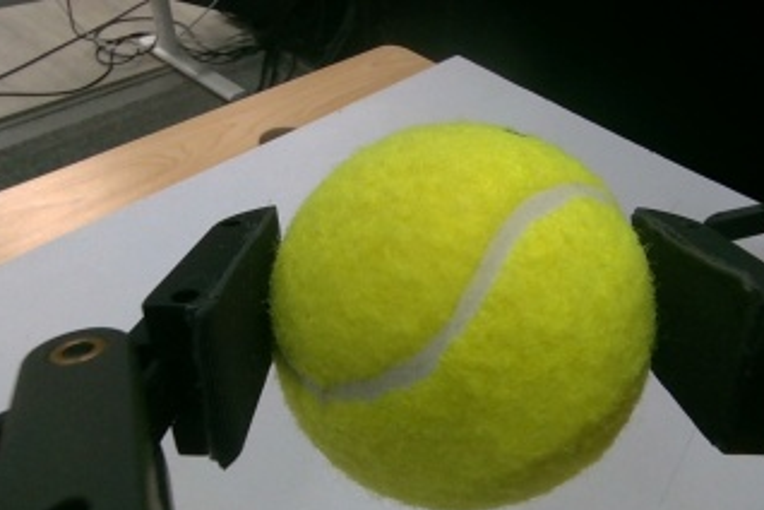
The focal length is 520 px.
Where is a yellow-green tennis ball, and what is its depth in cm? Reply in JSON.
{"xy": [464, 292], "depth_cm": 7.4}
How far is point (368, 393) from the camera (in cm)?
8.0
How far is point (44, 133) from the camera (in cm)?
153.3
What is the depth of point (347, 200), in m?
0.083
